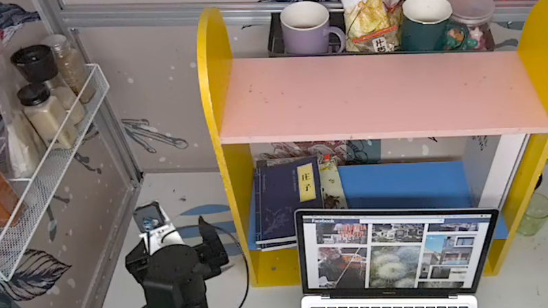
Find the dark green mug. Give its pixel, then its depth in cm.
(427, 14), 86.3 cm
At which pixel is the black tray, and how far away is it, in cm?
(275, 39), 86.9 cm
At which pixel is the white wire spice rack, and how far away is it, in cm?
(45, 97), 76.5 cm
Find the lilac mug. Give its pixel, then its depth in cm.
(306, 29), 82.4 cm
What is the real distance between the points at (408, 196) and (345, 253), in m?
0.25
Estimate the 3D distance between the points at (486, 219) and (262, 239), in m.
0.40
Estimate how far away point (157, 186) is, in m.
1.22
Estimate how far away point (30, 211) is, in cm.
73.7
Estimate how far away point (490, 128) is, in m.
0.72
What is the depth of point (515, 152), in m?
0.84
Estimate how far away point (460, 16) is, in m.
0.84
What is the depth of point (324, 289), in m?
0.85
